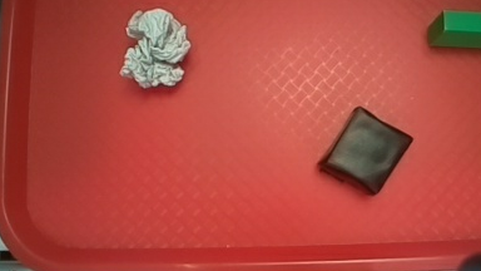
**Question:** To land on the white paper at (x=157, y=48), should the black squarish block at (x=366, y=149) move up or down on screen?
**Answer:** Up

**Question:** Does the black squarish block at (x=366, y=149) measure under 4.1 inches across? Yes or no?
**Answer:** Yes

**Question:** To get to the green rectangular block at (x=479, y=30), must the white paper at (x=157, y=48) move right or left in the picture?
**Answer:** Right

**Question:** Move the black squarish block at (x=366, y=149), not the camera: which way, horizontally, gets it centred in the image?
**Answer:** Left

**Question:** Which direction, right or left, gets the white paper at (x=157, y=48) over to the red tray at (x=294, y=250)?
**Answer:** Right

**Question:** To be placed on the red tray at (x=294, y=250), does the white paper at (x=157, y=48) have to go down or up in the frame?
**Answer:** Down

